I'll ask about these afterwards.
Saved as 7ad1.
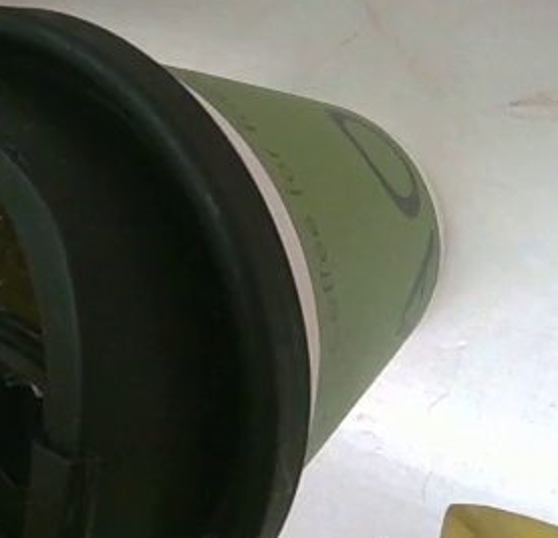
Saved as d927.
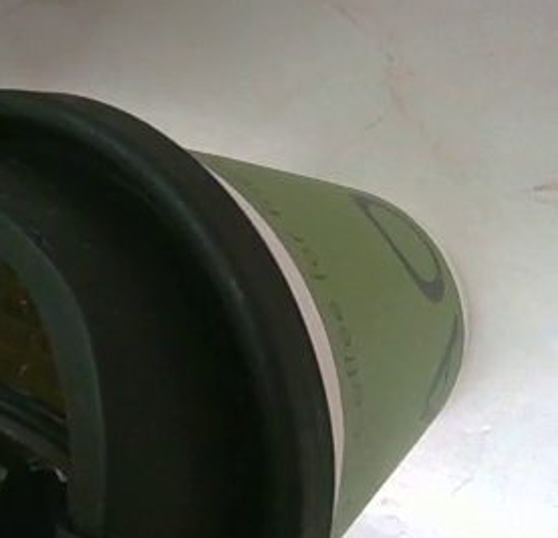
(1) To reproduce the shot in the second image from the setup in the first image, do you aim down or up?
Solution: up
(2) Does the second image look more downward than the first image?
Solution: no
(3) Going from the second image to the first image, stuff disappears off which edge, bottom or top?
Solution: top
